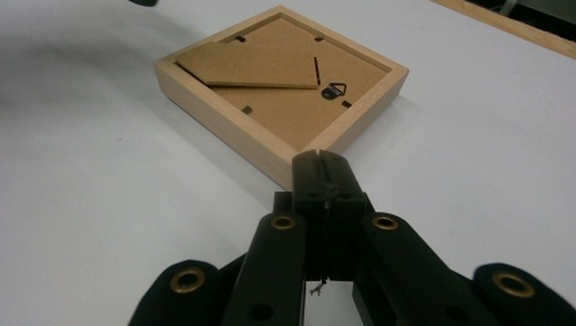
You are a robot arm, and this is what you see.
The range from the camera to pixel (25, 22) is 9.8 inches.
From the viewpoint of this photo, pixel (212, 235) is 5.9 inches away.
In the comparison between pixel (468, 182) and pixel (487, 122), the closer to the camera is pixel (468, 182).
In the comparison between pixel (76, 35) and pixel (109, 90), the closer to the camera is pixel (109, 90).
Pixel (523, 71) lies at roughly 10.6 inches from the camera.
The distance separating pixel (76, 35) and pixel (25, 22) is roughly 1.9 inches.
